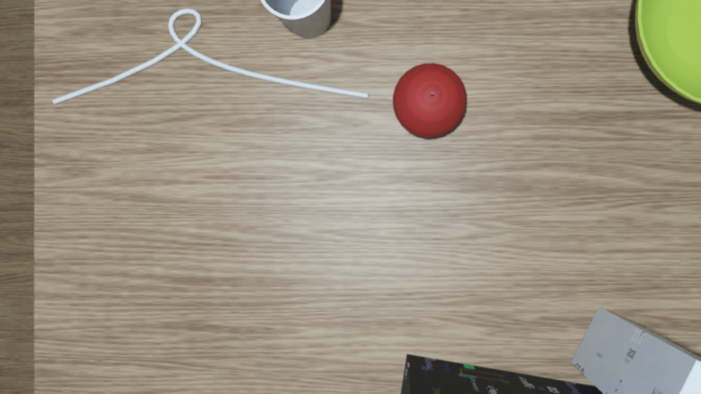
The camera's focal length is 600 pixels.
(1) what depth is point (644, 54) at
I need it in metres. A rough figure will do.
Solution: 0.57 m.
(2) camera to point (699, 66) longer than camera to point (627, 360)? Answer yes or no.
Solution: Yes.
(3) I want to know how far point (36, 159) is from the camera. I need it in metres. A rough figure will do.
Solution: 0.67 m.
(4) camera distance: point (644, 348) less than point (684, 389)? Answer yes or no.
Solution: No.
(5) Give the depth of point (514, 6) relative to the camera. I need it in metres. A rough figure will do.
Solution: 0.63 m.
(6) Point (644, 54) and point (627, 360): distance (metres)? A rough figure will do.
Solution: 0.29 m.
(7) Can you estimate how far point (684, 389) is from point (36, 159) (metres)? A rough figure will do.
Solution: 0.66 m.
(8) Length of the straight line joining point (699, 66) and point (514, 6) (metres)? A rough figure will do.
Solution: 0.20 m.
